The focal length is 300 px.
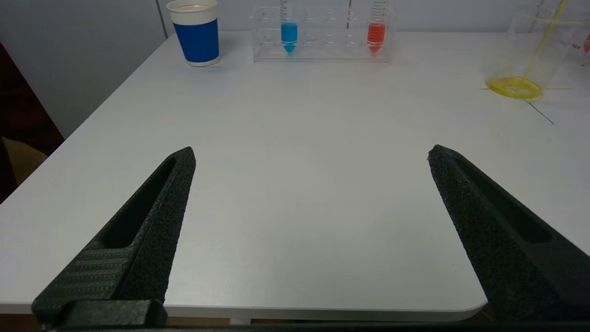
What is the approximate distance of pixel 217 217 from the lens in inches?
10.48

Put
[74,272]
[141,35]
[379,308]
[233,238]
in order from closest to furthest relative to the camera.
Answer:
[74,272] < [379,308] < [233,238] < [141,35]

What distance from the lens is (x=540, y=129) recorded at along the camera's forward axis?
0.361 m

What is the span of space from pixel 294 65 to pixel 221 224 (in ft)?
1.121

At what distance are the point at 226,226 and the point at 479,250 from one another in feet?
0.675

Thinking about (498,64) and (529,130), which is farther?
(498,64)

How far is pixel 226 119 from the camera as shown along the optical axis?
385 millimetres

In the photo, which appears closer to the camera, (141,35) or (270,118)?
(270,118)

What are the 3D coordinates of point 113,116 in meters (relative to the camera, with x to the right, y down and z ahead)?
(-0.239, -0.063, 0.395)

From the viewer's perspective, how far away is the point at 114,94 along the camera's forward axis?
17.34 inches

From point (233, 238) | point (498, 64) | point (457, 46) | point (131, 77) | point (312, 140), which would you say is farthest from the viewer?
point (457, 46)

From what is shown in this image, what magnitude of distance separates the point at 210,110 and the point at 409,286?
31.4 centimetres

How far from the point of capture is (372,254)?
23.6 centimetres

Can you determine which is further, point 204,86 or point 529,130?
point 204,86

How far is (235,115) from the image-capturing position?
0.391m

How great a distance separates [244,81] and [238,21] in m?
0.270

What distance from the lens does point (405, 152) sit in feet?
1.083

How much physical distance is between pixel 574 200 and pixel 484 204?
27.9cm

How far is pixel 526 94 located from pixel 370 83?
0.213 meters

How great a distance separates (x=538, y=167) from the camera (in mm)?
309

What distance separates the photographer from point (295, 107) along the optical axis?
0.405 m

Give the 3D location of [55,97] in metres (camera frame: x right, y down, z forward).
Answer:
(-0.693, -0.194, 0.861)

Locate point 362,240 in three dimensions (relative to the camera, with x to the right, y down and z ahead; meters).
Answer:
(0.058, 0.063, 0.245)
